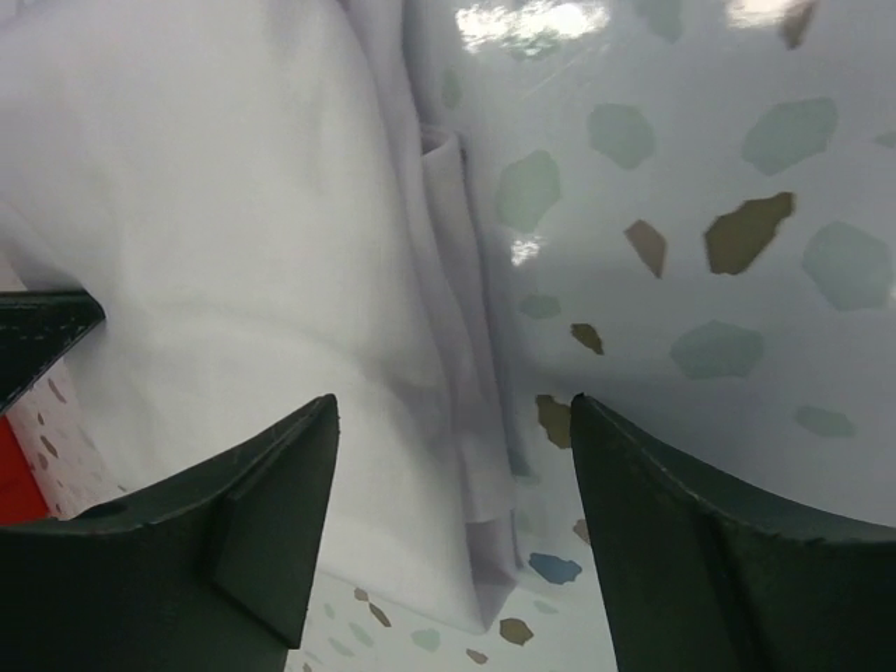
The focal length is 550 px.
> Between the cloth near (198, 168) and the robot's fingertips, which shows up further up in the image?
the cloth near (198, 168)
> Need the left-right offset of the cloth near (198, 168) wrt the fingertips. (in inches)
left 3.4 in
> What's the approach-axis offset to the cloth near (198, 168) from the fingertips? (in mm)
80 mm
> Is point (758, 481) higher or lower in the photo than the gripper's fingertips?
lower
